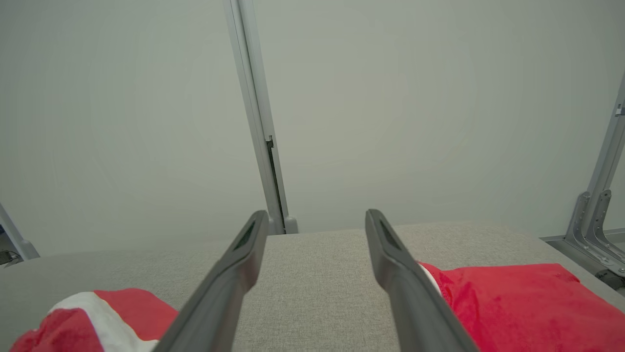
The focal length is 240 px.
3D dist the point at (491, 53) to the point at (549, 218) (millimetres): 548
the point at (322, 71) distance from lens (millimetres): 669
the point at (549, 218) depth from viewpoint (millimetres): 747
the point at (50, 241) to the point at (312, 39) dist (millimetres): 1199
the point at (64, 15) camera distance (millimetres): 633
